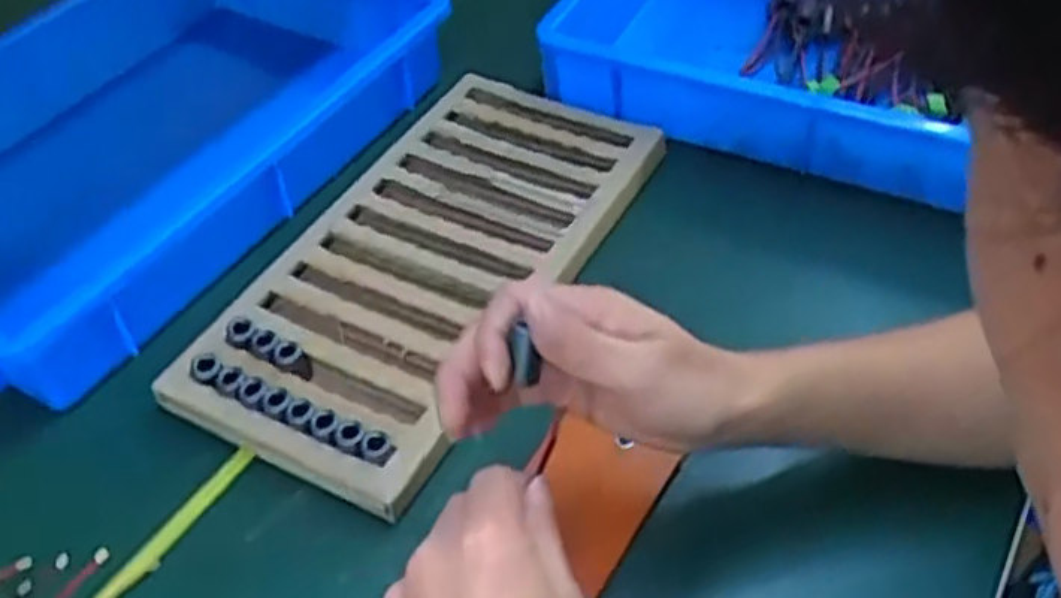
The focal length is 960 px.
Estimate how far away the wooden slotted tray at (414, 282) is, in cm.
66.4
